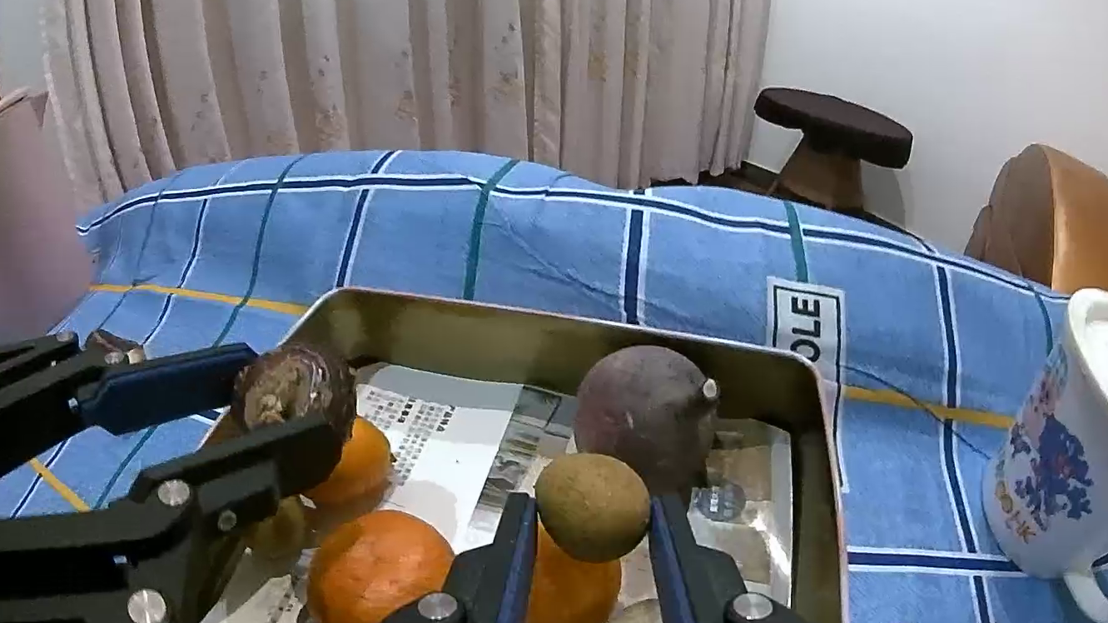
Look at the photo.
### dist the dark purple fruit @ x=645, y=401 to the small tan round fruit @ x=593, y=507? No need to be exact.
approx. 0.05 m

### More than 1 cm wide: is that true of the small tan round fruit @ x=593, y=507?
yep

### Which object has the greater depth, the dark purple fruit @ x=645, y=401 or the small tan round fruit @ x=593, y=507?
the dark purple fruit

